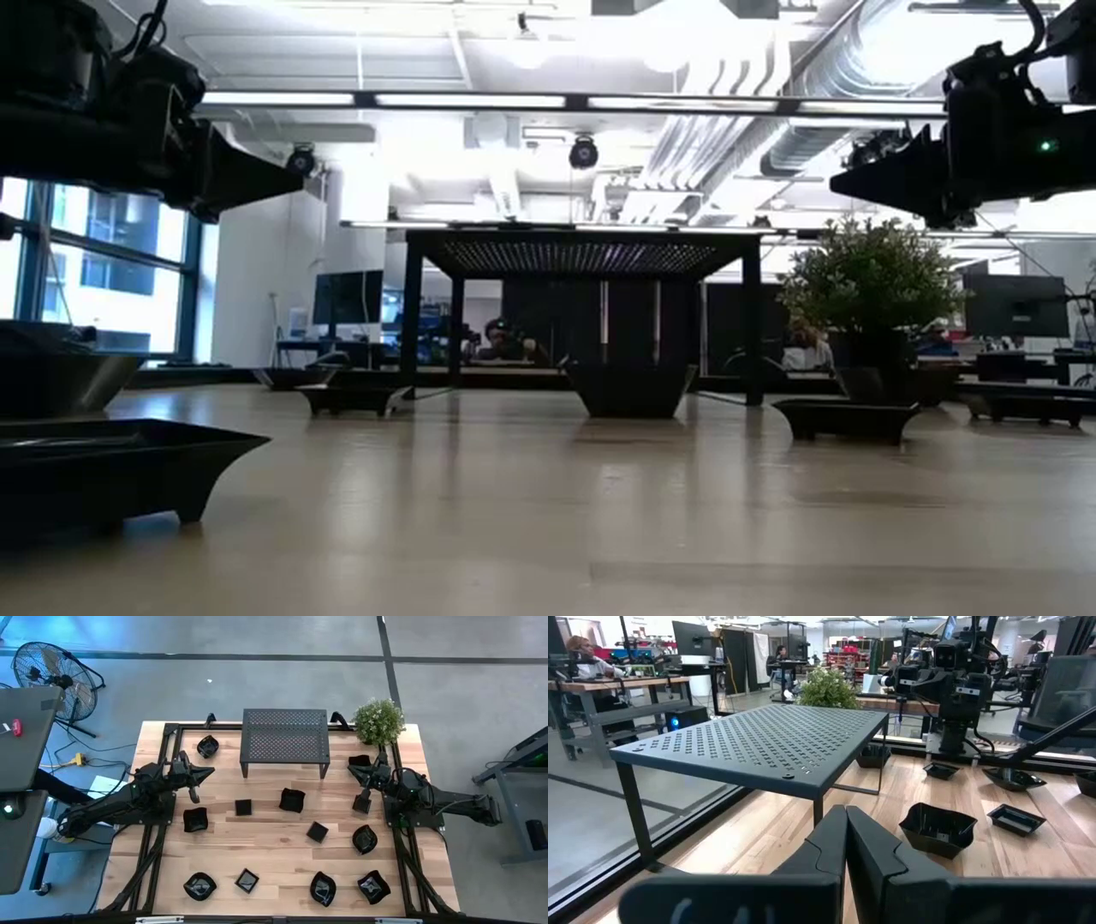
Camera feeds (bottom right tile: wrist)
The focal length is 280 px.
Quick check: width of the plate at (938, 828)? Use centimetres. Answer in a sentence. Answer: For the plate at (938, 828), the width is 9.1 centimeters.
